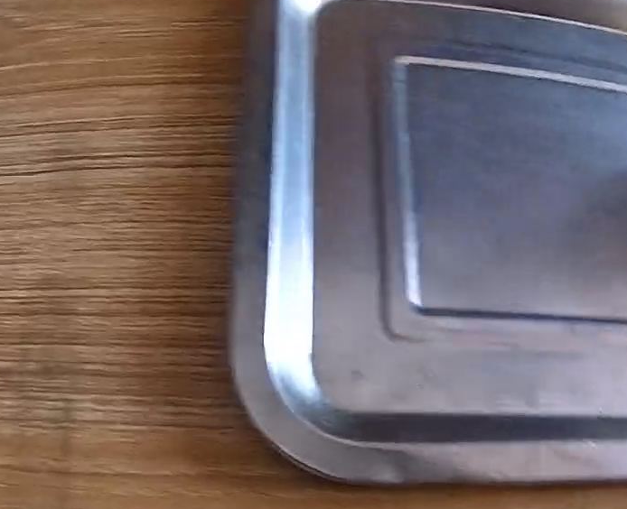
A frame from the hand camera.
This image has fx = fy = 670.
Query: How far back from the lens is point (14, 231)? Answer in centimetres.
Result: 21.1 centimetres
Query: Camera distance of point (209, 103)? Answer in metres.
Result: 0.235 metres
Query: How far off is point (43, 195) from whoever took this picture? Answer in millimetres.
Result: 218 millimetres
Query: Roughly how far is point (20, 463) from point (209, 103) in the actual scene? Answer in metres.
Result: 0.138 metres
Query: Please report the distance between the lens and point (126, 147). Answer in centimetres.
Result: 22.6 centimetres
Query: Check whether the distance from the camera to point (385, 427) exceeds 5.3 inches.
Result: Yes
